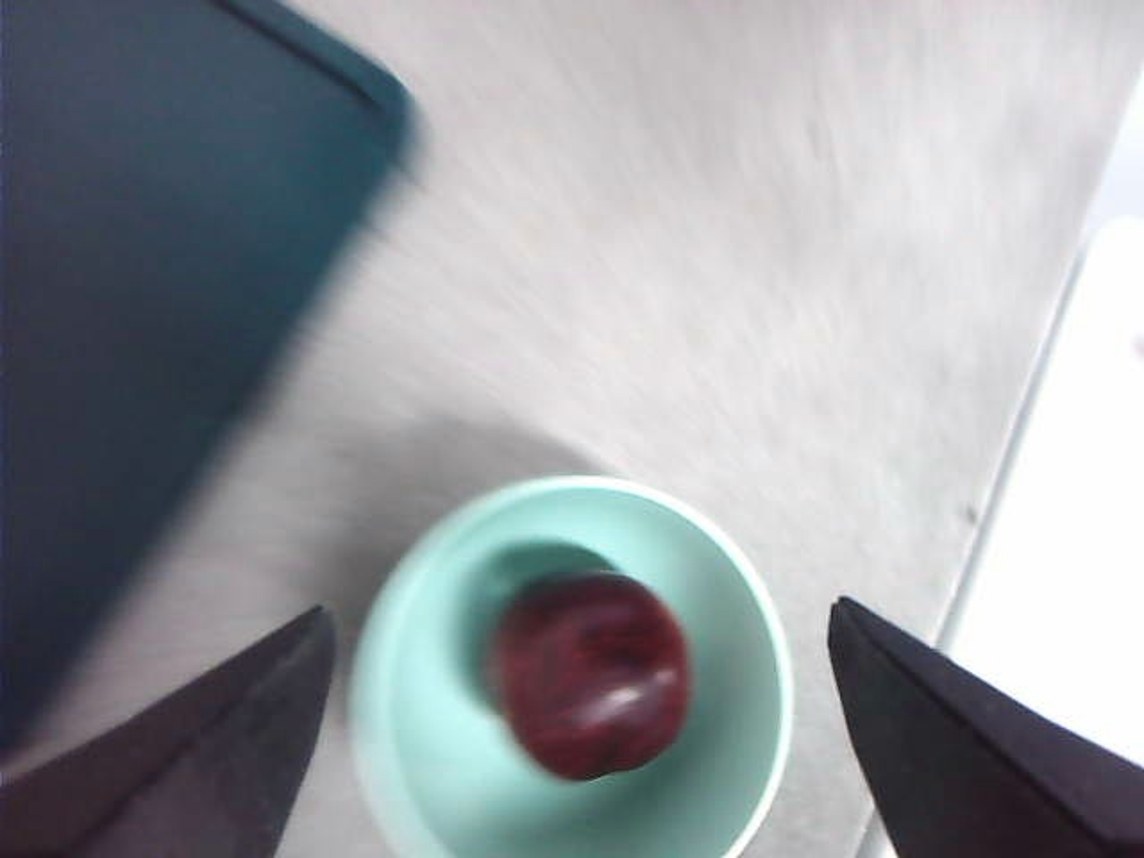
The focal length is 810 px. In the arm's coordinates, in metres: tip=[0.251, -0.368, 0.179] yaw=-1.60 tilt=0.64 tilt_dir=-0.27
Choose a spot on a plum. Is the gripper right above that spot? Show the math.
Plum: pixel (594, 672)
Where the gripper would land: (520, 634)
Error right in the picture ≈ 0.019 m
Error up in the picture ≈ -0.010 m
Picture right, in the arm's axes = (cos(yaw), sin(yaw)) = (cos(-1.60), sin(-1.60)) = (-0.029, -1.000)
Picture up, in the arm's axes = (-sin(yaw), cos(yaw)) = (1.000, -0.029)
Move = error right · picture right + error up · picture up = 0.019 · (-0.029, -1.000) + (-0.010) · (1.000, -0.029) = (-0.011, -0.019) m
Goal = tip + move = (0.251, -0.368) + (-0.011, -0.019) = (0.240, -0.387) m
Distance to move = √((-0.011)² + (-0.019)²) = 0.022 m
Lined up (within 0.02 m)? 0.022 ≥ 0.02, so no
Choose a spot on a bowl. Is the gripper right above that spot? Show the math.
Bowl: pixel (408, 667)
Where the gripper would land: (520, 634)
Error right in the picture ≈ -0.032 m
Error up in the picture ≈ -0.009 m
Picture right, in the arm's axes = (cos(yaw), sin(yaw)) = (cos(-1.60), sin(-1.60)) = (-0.029, -1.000)
Picture up, in the arm's axes = (-sin(yaw), cos(yaw)) = (1.000, -0.029)
Move = error right · picture right + error up · picture up = -0.032 · (-0.029, -1.000) + (-0.009) · (1.000, -0.029) = (-0.008, 0.032) m
Goal = tip + move = (0.251, -0.368) + (-0.008, 0.032) = (0.243, -0.336) m
Distance to move = √((-0.008)² + 0.032²) = 0.033 m
Lined up (within 0.02 m)? 0.033 ≥ 0.02, so no
